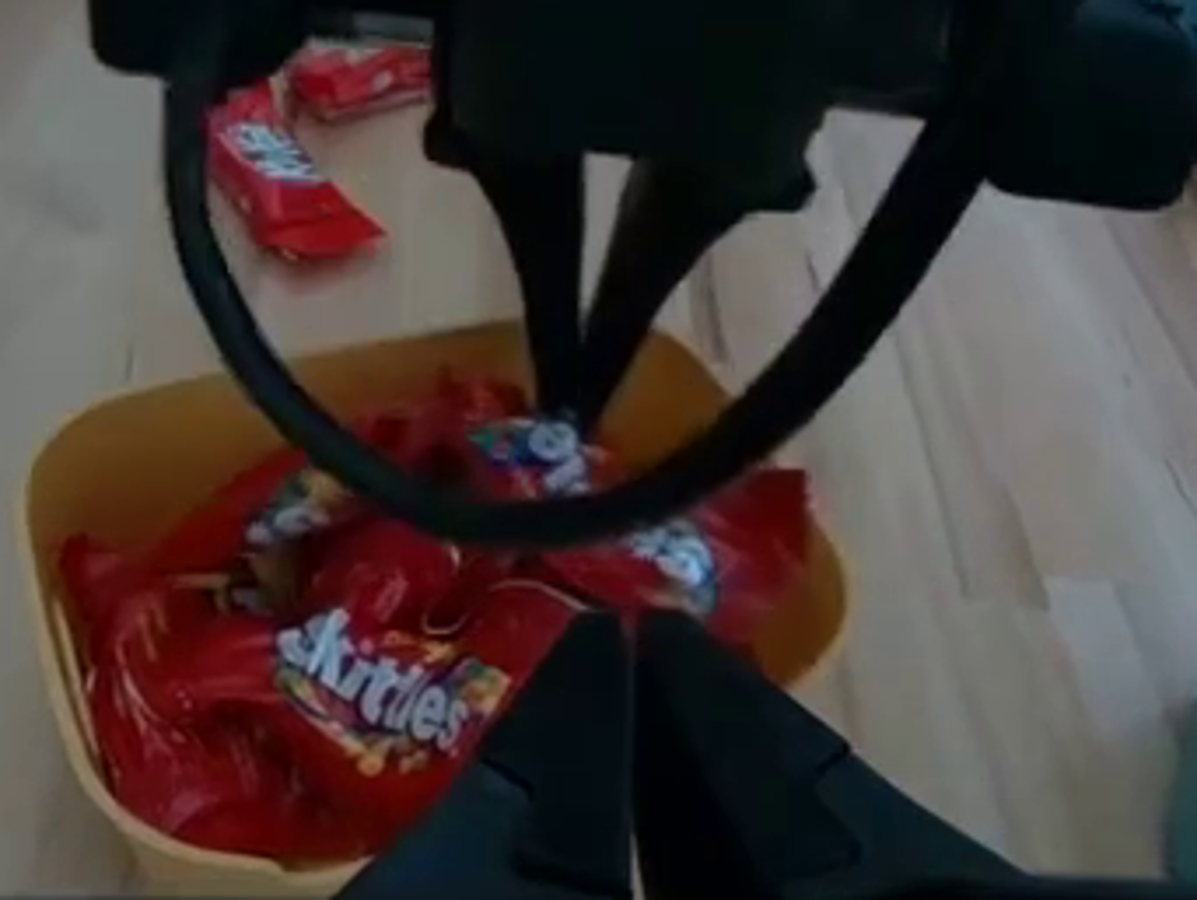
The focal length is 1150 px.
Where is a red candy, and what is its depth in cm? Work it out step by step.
Location: (306, 222)
Edge pixels: (242, 215), (311, 161)
Size in the image = √((311 − 242)² + (215 − 161)²) = 88 px
True size ≈ 2.9 cm
Distance from the camera = focal length × true size / size in the image = 1150 × 2.9 / 88 = 37.9 cm
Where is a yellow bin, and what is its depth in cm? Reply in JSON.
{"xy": [141, 457], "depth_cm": 24.3}
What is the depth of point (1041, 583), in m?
0.32
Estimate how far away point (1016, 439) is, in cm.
35.8
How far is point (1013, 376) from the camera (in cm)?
37.9
